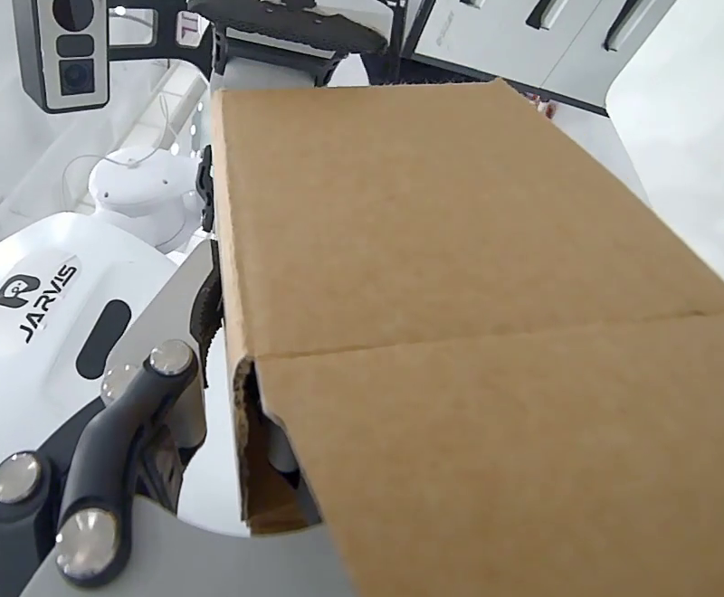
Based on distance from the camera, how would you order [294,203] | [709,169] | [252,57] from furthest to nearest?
[709,169]
[252,57]
[294,203]

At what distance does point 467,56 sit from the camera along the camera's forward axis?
0.903 meters

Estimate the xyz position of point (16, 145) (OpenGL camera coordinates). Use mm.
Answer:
(-3258, 1424, -3398)

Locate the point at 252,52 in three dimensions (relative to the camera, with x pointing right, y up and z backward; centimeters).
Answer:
(-4.1, 9.4, -15.3)

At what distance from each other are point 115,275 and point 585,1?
926mm

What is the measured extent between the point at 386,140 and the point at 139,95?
6.181m

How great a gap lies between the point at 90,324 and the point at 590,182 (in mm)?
338

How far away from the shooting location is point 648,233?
0.084 metres

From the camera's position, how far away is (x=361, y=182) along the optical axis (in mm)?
83

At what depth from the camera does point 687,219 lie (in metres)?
0.455

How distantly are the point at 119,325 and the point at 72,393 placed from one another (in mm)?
65

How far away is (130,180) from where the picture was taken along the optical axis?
454 mm

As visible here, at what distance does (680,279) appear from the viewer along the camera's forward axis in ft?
0.259

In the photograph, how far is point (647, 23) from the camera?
0.830 m

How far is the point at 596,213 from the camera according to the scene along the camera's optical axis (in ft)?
0.278

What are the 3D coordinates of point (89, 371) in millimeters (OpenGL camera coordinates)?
(-207, -59, -301)

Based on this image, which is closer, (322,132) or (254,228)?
(254,228)

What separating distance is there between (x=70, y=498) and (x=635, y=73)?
27.24 inches

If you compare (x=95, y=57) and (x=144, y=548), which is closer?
(x=144, y=548)

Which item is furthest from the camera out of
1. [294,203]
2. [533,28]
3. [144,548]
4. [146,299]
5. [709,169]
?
[533,28]

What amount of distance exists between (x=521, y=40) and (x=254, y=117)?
0.961 metres

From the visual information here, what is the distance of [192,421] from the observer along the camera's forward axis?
84 mm

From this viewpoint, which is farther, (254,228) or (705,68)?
(705,68)
